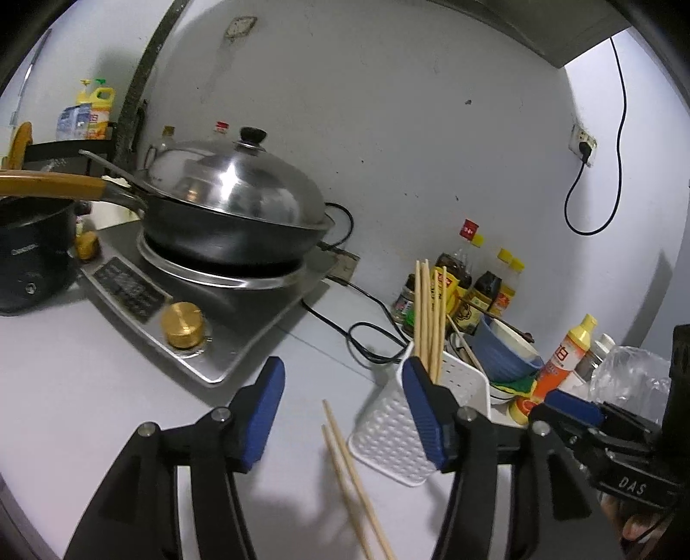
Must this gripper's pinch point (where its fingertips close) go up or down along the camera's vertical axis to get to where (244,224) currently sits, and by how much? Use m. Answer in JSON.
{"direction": "up", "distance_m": 0.105}

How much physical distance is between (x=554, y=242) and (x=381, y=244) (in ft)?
1.514

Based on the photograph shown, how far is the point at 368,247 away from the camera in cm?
62.1

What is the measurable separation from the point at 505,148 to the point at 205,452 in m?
0.699

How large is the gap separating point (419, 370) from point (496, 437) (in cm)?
4.8

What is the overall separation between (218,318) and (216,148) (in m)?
0.215

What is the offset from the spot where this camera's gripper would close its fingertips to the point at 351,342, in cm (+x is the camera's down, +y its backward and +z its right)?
(4.9, -31.5, 1.7)

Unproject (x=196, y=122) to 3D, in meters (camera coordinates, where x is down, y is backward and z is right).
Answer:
(-0.506, -0.576, -0.428)

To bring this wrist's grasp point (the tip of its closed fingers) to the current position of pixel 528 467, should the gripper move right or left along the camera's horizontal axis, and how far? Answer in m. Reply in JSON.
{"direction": "right", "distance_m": 0.056}

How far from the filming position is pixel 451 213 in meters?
0.551

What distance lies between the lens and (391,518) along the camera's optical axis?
0.615 ft

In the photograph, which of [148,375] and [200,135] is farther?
[200,135]

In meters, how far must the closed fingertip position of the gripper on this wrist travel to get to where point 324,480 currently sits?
0.168

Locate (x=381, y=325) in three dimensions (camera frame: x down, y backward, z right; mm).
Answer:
(65, -540, 82)

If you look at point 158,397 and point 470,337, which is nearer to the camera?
point 158,397

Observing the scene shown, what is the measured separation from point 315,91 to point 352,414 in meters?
0.677

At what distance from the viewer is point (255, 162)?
293 mm

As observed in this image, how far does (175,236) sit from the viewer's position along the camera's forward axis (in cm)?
24.5

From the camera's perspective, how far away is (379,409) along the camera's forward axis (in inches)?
8.80

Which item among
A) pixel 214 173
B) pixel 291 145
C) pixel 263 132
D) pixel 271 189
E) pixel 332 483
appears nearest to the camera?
pixel 332 483

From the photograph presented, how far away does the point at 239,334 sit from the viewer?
240 mm

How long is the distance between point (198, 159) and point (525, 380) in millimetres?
594

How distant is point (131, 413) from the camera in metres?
0.179

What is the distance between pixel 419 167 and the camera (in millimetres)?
530

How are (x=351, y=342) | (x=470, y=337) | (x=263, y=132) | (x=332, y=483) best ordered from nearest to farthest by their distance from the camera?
(x=332, y=483), (x=263, y=132), (x=351, y=342), (x=470, y=337)

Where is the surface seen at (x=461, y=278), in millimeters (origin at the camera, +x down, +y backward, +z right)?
(-29, -478, 233)

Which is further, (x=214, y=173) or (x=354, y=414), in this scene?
(x=354, y=414)
